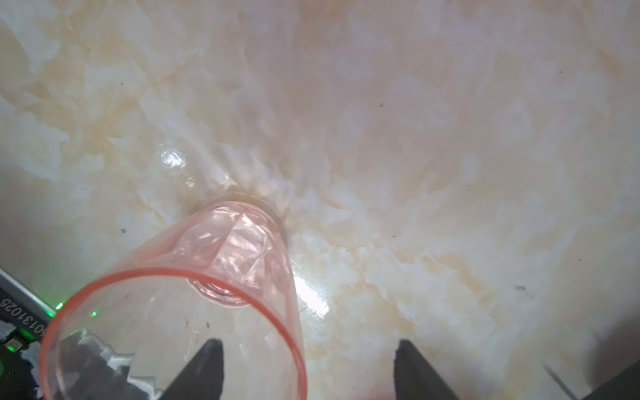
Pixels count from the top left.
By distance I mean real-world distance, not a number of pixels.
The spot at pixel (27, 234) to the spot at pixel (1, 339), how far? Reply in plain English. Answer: The 3D distance between the spot at pixel (27, 234) and the spot at pixel (1, 339) comes to 6.3cm.
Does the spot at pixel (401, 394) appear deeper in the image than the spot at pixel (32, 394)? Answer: No.
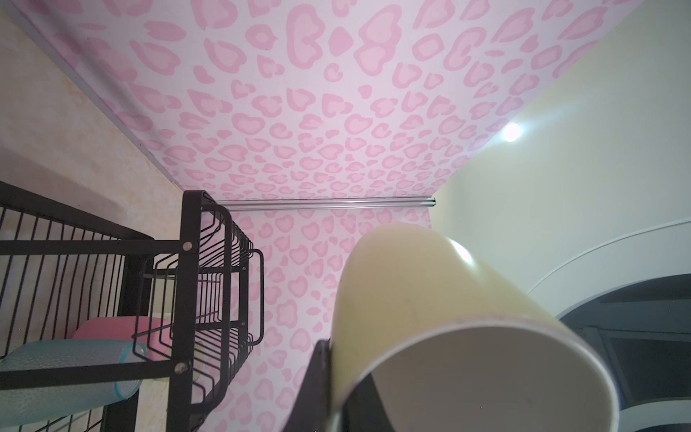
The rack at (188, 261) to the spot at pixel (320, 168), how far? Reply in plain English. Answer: The 3D distance between the rack at (188, 261) and the spot at pixel (320, 168) comes to 58.6cm.
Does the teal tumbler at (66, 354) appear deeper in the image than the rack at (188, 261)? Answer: Yes.
